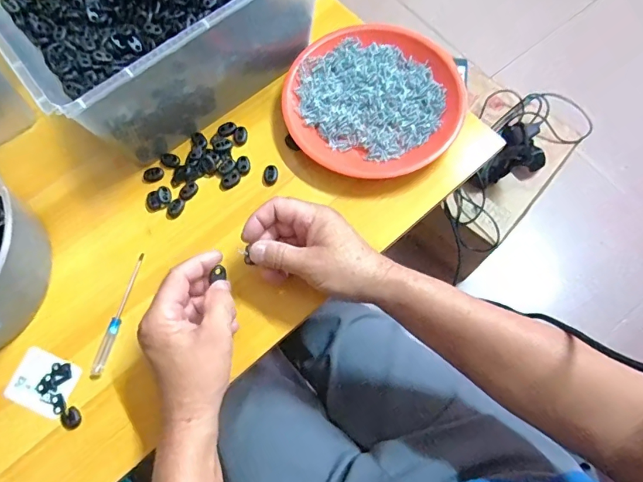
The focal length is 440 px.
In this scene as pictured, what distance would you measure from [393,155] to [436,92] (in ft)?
0.296

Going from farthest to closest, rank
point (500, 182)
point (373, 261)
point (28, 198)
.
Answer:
point (500, 182)
point (28, 198)
point (373, 261)

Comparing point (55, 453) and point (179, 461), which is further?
point (55, 453)

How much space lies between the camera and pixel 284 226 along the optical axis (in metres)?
0.410

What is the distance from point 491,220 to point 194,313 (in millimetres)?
522

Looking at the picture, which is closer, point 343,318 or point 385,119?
point 385,119

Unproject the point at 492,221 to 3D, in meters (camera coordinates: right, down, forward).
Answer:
(0.282, -0.032, 0.722)

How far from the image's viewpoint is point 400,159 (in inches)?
18.54

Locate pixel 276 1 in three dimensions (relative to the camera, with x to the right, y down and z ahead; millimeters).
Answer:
(-46, -248, 454)

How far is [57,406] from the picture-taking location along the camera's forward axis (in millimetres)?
411

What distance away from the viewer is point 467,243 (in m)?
0.745

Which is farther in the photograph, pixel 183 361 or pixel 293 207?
pixel 293 207

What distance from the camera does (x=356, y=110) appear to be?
489mm

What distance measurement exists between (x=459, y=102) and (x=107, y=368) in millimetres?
450

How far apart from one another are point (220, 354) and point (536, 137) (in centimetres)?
70.0

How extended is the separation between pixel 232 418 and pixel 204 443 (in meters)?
0.171

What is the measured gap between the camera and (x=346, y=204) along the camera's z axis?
0.472 m

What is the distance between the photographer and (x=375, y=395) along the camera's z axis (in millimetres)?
509

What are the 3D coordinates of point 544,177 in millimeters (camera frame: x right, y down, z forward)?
(386, -110, 761)

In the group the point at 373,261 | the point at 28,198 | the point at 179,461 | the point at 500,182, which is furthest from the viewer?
the point at 500,182

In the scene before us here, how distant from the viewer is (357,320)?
55.7 cm

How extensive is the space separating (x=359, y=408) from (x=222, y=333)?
0.781 ft

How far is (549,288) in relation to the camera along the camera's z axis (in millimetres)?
1084
